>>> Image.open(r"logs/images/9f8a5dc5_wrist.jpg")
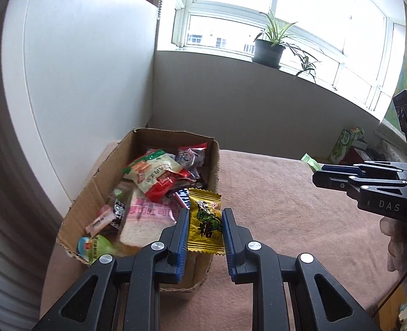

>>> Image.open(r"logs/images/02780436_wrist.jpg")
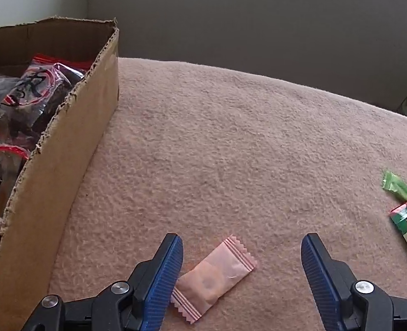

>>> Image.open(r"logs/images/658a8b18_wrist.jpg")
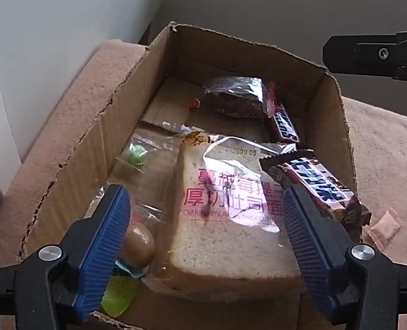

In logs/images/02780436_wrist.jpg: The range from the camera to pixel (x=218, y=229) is 13.9 cm.
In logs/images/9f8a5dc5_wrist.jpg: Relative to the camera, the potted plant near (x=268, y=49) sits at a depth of 59.3 cm.
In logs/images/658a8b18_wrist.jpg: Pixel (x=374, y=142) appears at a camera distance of 33.3 cm.
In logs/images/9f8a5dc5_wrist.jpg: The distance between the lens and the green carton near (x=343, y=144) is 81.2 cm.
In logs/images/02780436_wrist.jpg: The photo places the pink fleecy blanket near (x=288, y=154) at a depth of 18.1 cm.
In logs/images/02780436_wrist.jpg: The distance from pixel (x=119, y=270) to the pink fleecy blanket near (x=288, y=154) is 13.9 cm.
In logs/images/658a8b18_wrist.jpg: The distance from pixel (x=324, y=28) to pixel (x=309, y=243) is 78.7 cm.
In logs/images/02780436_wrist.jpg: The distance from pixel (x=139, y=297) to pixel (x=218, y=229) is 7.1 cm.
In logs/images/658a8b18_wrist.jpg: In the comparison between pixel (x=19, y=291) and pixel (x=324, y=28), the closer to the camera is pixel (x=19, y=291).
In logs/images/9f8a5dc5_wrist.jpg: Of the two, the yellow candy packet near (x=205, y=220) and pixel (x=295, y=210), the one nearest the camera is the yellow candy packet near (x=205, y=220).
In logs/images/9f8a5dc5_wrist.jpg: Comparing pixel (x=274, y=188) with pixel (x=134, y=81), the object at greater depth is pixel (x=134, y=81).
